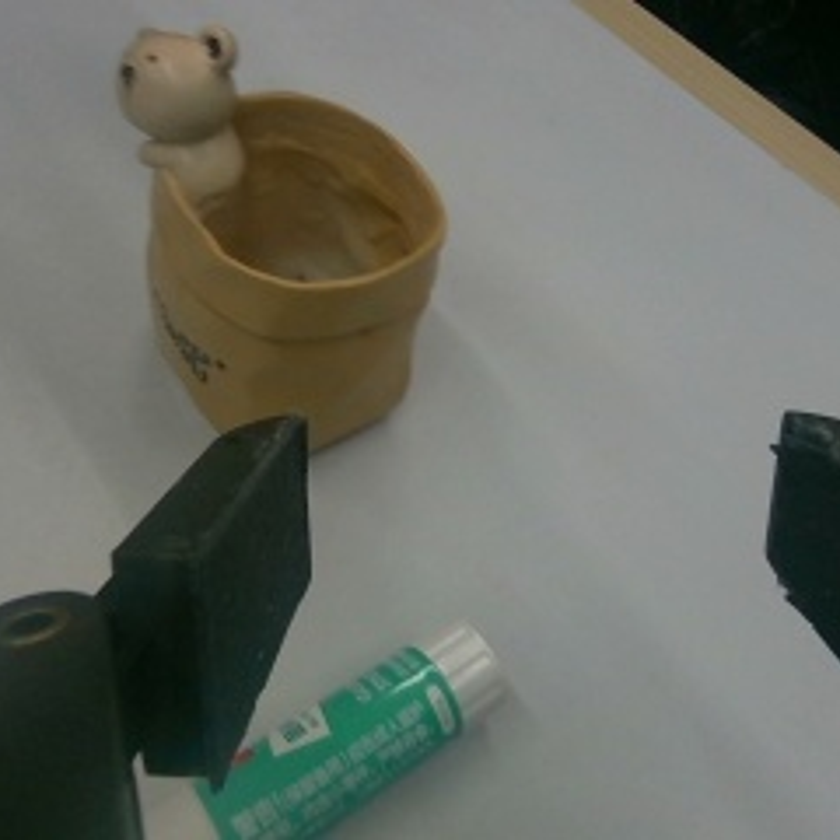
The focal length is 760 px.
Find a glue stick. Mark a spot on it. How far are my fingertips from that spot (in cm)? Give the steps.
Where the fingertips would meet: at (530, 463), depth: about 11.2 cm
Glue stick: at (344, 736), depth: about 16.4 cm
Forward = object depth - fingertip depth = 16.4 - 11.2 = 5.2 cm
Right of the fingertips: about -3.6 cm
Down from the fingertips: about 6.2 cm
Distance = sqrt(forward^2 + right^2 + down^2) = sqrt(5.2^2 + (-3.6)^2 + 6.2^2) = 8.9 cm
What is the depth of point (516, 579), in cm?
22.5
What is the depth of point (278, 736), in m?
0.16
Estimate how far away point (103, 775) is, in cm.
4.9
